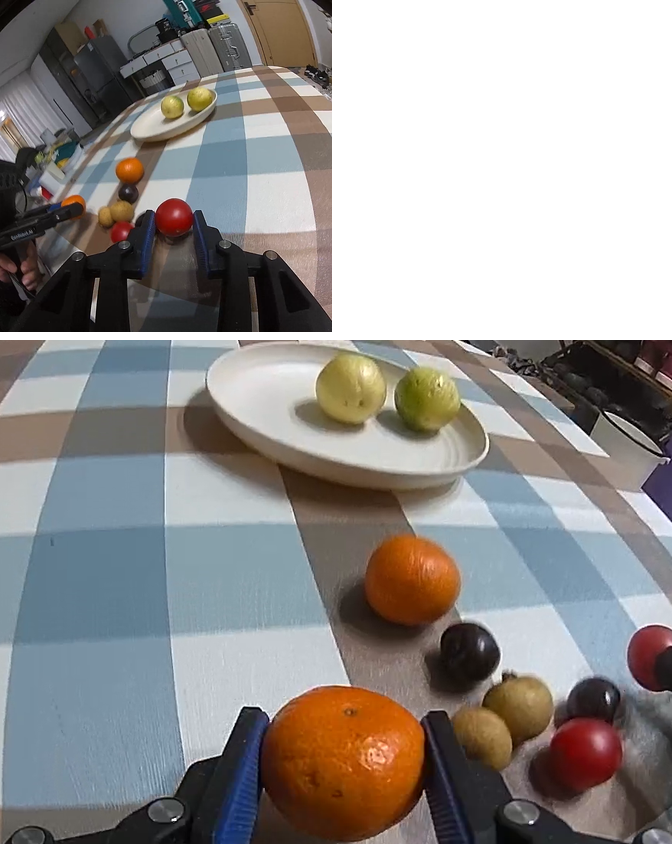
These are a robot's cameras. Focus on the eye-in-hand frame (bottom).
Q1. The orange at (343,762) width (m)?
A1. 0.038

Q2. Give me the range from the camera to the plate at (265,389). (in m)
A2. 0.320

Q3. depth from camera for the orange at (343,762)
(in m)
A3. 0.097

